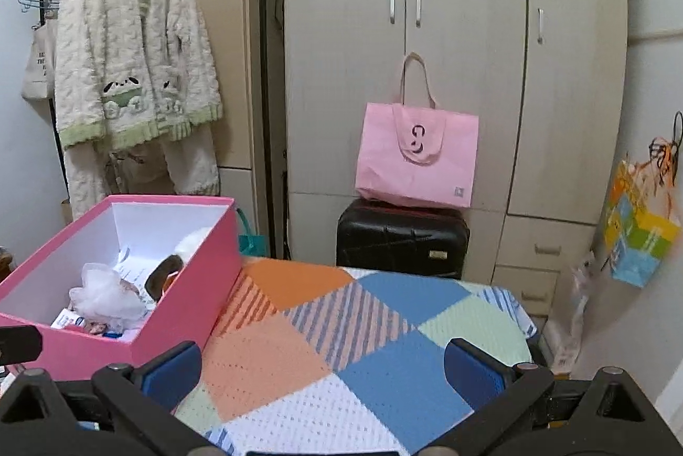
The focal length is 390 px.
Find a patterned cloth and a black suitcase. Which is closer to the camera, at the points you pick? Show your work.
Patterned cloth: pixel (320, 360), depth ≈ 40.3 cm
Black suitcase: pixel (378, 235), depth ≈ 101.5 cm
Compare the depths: 40.3 < 101.5
Closer: patterned cloth
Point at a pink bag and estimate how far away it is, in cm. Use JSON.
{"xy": [416, 154], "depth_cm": 98.9}
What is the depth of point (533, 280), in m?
1.206
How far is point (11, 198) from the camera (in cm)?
115.9
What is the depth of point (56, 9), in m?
0.942
